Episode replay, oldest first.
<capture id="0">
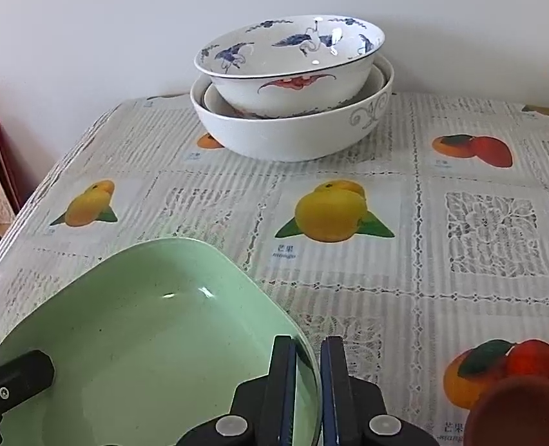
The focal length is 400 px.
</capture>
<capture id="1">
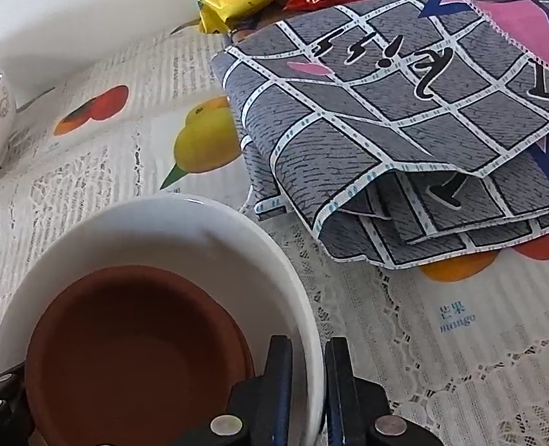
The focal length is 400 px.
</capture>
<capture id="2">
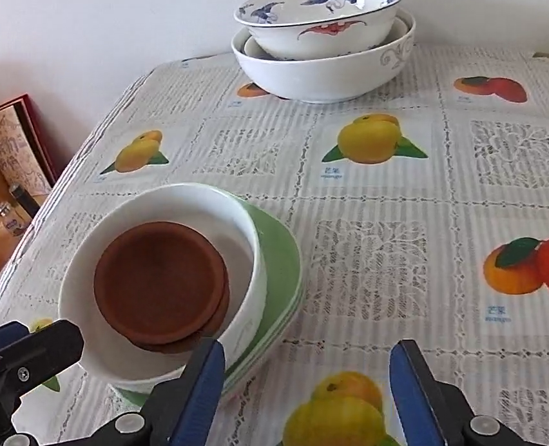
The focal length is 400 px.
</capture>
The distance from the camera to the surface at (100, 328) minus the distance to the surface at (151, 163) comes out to -8in.
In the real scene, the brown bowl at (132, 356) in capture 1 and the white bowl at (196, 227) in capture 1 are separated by 2in, point to point.
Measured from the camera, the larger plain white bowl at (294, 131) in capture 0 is 12in away.
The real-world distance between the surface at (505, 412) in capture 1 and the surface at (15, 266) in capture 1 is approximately 12in.
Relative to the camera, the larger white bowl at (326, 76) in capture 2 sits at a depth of 13in.
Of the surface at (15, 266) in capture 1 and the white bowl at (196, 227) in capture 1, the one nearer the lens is the white bowl at (196, 227) in capture 1.
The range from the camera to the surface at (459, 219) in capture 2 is 10in.
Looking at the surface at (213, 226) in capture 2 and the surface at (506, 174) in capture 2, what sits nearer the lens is the surface at (213, 226) in capture 2.
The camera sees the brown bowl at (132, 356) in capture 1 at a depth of 5in.
